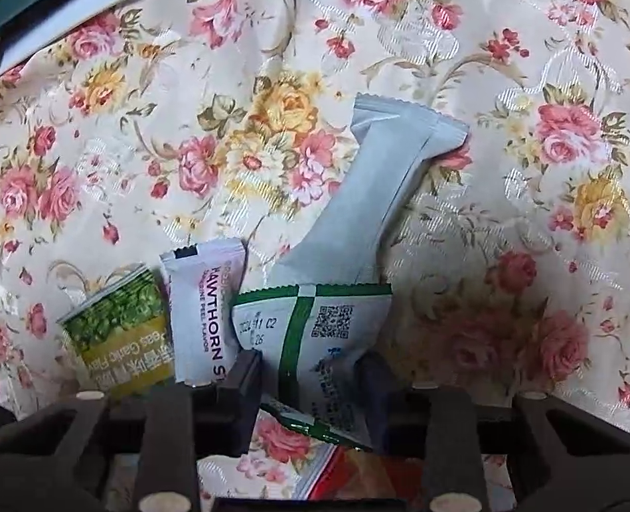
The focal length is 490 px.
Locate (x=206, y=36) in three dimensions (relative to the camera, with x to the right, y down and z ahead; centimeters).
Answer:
(-4.7, -9.5, 19.6)

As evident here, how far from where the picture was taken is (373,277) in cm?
16.3

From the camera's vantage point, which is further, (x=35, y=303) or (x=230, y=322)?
(x=35, y=303)

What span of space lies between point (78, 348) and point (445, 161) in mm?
164

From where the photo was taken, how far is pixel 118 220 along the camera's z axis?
201 mm

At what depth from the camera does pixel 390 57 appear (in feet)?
0.57

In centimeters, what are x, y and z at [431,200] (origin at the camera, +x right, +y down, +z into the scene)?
(4.1, -1.9, 17.2)

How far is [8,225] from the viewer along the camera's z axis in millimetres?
215

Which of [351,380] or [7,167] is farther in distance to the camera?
[7,167]

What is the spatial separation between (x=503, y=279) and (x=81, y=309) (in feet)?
0.55

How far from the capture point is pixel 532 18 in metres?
0.17

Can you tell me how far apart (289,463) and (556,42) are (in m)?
0.20

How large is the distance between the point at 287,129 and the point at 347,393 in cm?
10.4

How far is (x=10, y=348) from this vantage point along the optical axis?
212 mm

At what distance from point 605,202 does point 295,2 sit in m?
0.14

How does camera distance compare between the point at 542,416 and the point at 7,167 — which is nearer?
the point at 542,416

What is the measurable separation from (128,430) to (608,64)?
203mm

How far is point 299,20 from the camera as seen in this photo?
0.18m

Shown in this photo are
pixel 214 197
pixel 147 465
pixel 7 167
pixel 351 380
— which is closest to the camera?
pixel 147 465

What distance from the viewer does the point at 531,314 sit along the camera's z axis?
16.6 centimetres

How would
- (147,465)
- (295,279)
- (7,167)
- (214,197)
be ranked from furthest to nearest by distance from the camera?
(7,167) → (214,197) → (295,279) → (147,465)

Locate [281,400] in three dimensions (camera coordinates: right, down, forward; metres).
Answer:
(-0.010, 0.041, 0.136)

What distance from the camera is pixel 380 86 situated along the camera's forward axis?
0.18 meters
